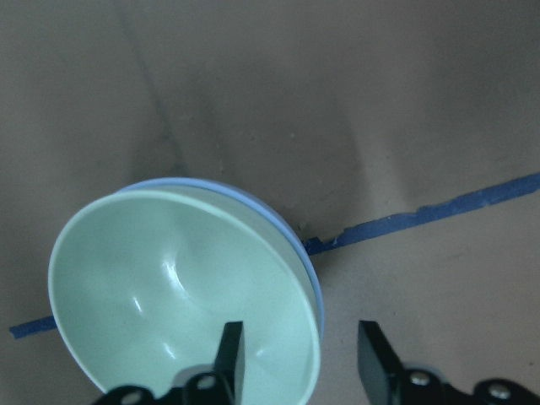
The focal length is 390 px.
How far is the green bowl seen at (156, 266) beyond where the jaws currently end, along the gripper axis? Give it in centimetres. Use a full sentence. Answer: Along where the gripper points, the separation between its tips and the green bowl seen at (156, 266) is 7.5 cm.
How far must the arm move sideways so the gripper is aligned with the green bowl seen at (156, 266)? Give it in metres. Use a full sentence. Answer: The left/right displacement of the green bowl seen at (156, 266) relative to the tool tip is 0.081 m left.
